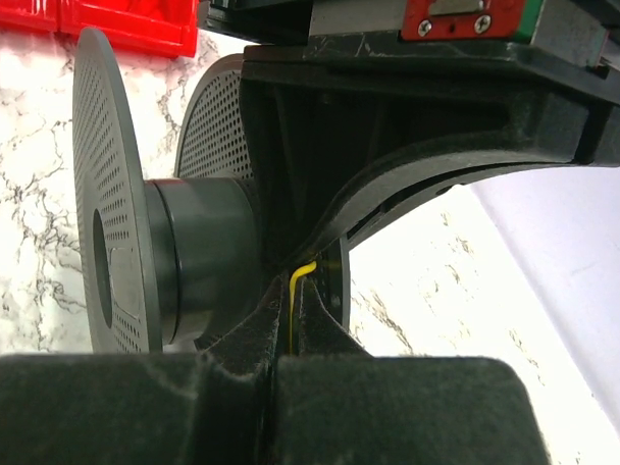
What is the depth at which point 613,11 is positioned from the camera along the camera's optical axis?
63mm

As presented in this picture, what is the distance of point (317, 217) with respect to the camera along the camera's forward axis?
0.129m

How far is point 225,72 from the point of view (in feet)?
0.549

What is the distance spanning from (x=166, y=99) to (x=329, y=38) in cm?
36.0

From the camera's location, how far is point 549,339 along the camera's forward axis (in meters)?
0.467

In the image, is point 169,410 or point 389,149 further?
point 389,149

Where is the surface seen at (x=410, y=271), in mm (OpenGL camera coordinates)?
(106, -41, -422)

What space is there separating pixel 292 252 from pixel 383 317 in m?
0.251

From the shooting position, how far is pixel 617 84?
0.072m

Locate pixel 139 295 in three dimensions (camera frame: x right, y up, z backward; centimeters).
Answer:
(-4.8, -1.8, -11.2)

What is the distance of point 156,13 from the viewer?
46.2 centimetres

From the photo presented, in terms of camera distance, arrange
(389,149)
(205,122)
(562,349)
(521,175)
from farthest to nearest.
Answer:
1. (521,175)
2. (562,349)
3. (205,122)
4. (389,149)

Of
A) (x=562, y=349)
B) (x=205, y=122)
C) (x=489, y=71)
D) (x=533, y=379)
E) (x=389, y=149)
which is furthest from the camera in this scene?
(x=562, y=349)

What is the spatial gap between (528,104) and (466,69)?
0.011m

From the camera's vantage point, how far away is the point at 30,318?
24.6 cm

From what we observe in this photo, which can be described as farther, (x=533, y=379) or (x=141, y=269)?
(x=533, y=379)

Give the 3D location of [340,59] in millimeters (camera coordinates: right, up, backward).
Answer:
(6, 36, -83)

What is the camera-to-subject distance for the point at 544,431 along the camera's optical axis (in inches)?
15.13

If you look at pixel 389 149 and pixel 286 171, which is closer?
pixel 389 149

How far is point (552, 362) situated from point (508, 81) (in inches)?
19.12

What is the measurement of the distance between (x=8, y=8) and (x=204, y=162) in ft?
0.907

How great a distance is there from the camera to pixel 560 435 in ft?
1.282

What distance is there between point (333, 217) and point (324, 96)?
0.037 m
